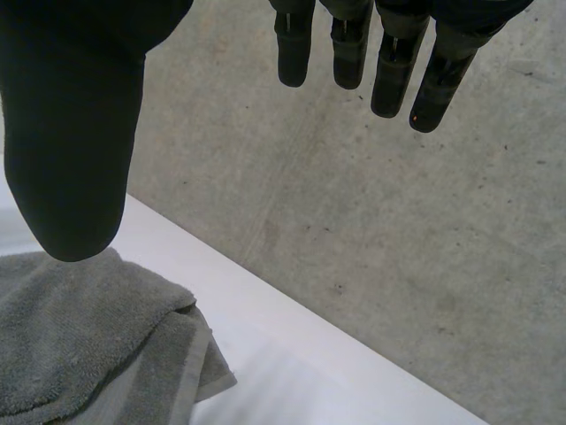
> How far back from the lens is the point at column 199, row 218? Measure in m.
0.81 m.
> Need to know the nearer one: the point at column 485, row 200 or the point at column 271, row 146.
The point at column 485, row 200.
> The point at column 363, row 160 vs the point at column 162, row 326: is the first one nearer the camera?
No.
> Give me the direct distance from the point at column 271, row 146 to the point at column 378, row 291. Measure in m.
0.36 m.
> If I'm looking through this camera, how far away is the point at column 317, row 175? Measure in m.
0.71 m.
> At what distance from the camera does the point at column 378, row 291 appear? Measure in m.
0.68 m.
